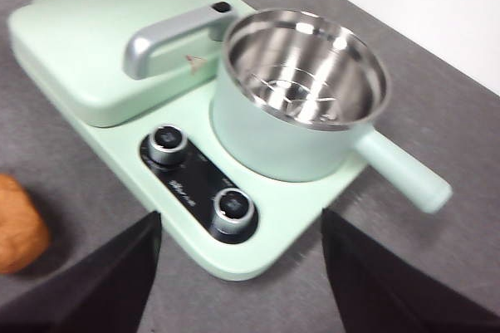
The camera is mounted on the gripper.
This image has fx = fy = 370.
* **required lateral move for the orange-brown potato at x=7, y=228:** left
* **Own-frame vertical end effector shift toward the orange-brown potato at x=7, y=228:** down
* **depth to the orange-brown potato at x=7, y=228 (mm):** 286
